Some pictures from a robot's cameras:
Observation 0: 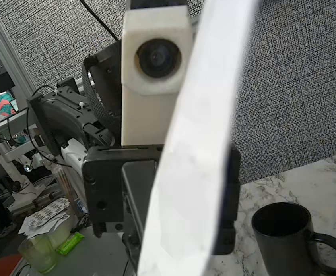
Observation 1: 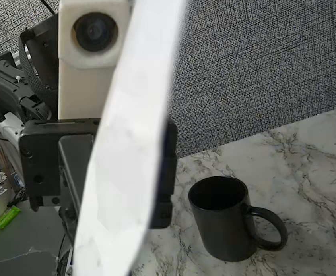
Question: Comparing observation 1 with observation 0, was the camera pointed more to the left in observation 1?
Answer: no

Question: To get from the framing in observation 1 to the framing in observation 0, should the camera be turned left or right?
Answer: left

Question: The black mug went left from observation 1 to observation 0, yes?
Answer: no

